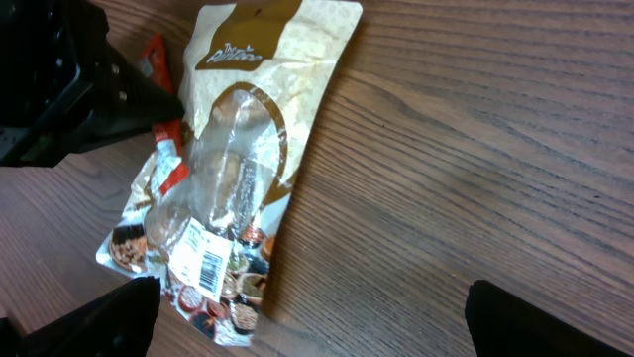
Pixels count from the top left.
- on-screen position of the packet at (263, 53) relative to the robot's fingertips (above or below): above
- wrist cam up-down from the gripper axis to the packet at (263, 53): up by 2.3 inches
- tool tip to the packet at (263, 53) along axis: 6.0 inches
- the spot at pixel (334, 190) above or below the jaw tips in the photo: above
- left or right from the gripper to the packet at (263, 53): left
